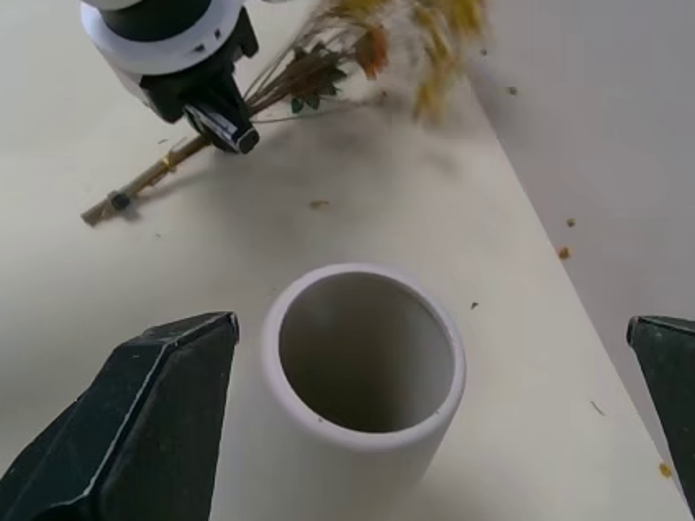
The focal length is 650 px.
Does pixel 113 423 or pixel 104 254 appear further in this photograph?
pixel 104 254

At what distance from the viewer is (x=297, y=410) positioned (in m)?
0.16

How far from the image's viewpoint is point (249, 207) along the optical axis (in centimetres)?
36.6

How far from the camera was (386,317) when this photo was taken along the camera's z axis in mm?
191

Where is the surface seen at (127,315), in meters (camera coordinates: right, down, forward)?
(-0.103, 0.026, 0.311)

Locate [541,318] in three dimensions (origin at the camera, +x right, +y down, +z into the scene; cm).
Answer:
(11.2, 3.3, 36.9)

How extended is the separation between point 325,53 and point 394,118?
6.7 centimetres

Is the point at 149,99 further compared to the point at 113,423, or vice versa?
the point at 149,99

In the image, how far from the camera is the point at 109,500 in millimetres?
61

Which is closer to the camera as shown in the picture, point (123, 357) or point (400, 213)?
point (123, 357)

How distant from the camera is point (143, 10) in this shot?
256mm

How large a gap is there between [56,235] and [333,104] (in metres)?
0.19

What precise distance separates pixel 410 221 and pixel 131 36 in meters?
0.18

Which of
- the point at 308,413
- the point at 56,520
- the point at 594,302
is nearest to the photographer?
the point at 56,520

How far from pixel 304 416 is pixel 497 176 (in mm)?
308

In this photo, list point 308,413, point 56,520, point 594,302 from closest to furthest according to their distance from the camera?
point 56,520 → point 308,413 → point 594,302

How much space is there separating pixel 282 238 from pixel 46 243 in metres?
0.12

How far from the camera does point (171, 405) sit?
0.246 feet

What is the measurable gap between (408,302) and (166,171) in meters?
0.22

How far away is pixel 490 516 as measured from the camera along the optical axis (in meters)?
0.29

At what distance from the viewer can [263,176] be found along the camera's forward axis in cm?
38.0

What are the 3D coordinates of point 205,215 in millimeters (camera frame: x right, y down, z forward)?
(-75, -24, 355)

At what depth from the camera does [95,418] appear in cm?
6.7
